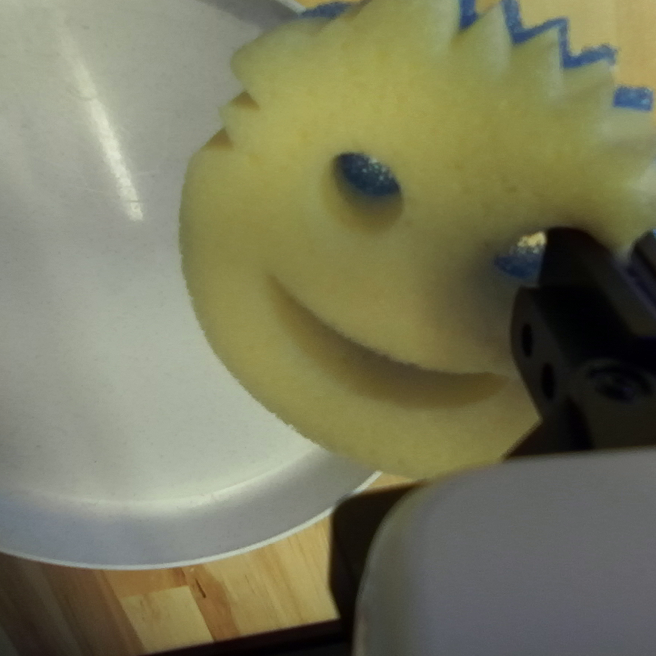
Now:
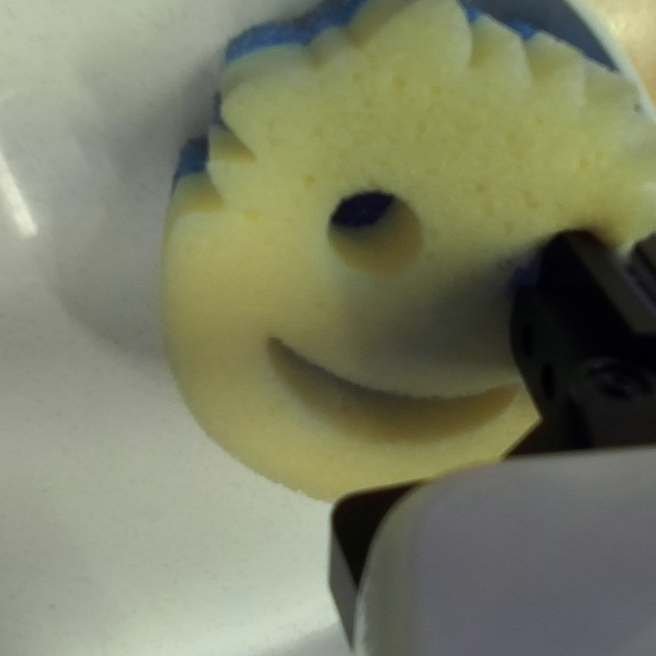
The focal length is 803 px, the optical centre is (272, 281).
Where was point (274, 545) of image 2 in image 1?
[210, 417]
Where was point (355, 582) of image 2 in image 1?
on the gripper
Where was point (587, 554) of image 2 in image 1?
on the gripper
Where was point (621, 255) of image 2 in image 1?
on the gripper
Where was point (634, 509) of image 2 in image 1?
on the gripper
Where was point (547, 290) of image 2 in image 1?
on the gripper
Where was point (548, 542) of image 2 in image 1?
on the gripper
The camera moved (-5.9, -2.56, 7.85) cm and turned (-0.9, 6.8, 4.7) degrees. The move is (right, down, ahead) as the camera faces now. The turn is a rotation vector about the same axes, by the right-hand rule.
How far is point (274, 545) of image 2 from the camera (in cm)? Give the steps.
In image 1: (210, 417)
Lens distortion: small
Without the rotation = (210, 417) rotated by (0.9, -6.8, -4.7) degrees = (124, 415)
Parallax in x = 124 − 274 = -150 px
Pixels from centre = 124 − 272 = -148 px
Depth = (focal length × move right − pixels from centre × move ahead) ÷ parallax = (803 × (-5.9) − (-148) × 7.85) ÷ (-150) = (-4737.7 − (-1161.8)) ÷ (-150) = -3575.9 ÷ (-150) = 23.8 cm
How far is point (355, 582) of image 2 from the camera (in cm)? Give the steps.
In image 1: it moves with the camera, so can't triangulate
Estimated depth ≈ 9.0 cm
